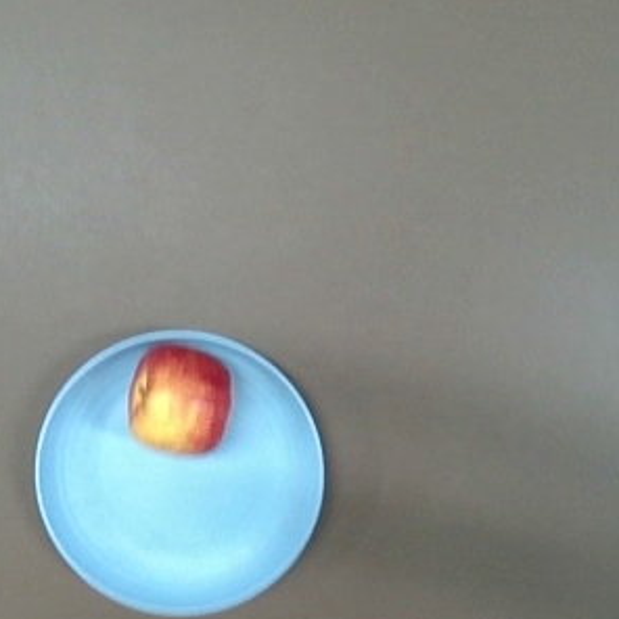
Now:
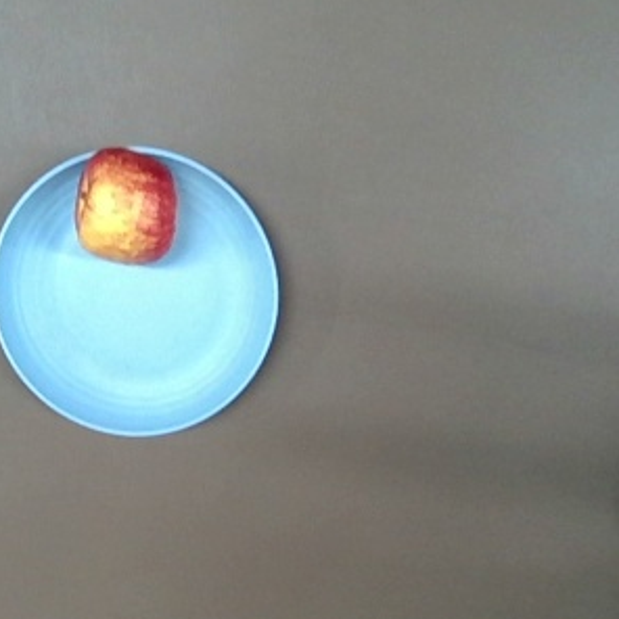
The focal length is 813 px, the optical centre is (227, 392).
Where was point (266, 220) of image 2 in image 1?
[316, 410]
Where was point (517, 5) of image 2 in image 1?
[574, 234]
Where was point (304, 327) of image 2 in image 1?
[344, 520]
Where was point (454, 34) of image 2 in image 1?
[513, 255]
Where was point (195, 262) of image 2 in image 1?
[242, 452]
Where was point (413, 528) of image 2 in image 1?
out of view
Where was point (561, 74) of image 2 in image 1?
[612, 301]
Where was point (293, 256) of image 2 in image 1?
[340, 450]
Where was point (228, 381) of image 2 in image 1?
[264, 570]
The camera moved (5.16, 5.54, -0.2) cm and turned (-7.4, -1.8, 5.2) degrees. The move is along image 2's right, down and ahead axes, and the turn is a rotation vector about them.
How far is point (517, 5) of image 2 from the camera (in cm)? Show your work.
Same point in image 1: (574, 234)
Lens distortion: small
Without the rotation = (574, 234) rotated by (7.4, 1.8, -5.2) degrees = (597, 84)
Shift in x = 597 - 517 = 80 px
Pixels from centre = 597 - 227 = 370 px
Depth = (focal length · move right - pixels from centre · move ahead) / shift = (813 · 5.16 - 370 · (-0.2)) / 80 = (4195.08 - (-74)) / 80 = 4269.08 / 80 = 53.4 cm
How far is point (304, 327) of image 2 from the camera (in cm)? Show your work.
Same point in image 1: (344, 520)
Lens distortion: small
Without the rotation = (344, 520) rotated by (7.4, 1.8, -5.2) degrees = (375, 402)
Shift in y = 402 - 327 = 75 px
Pixels from centre = 402 - 392 = 10 px
Depth = (focal length · move down - pixels from centre · move ahead) / shift = (813 · 5.54 - 10 · (-0.2)) / 75 = (4504.02 - (-2)) / 75 = 4506.02 / 75 = 60.1 cm
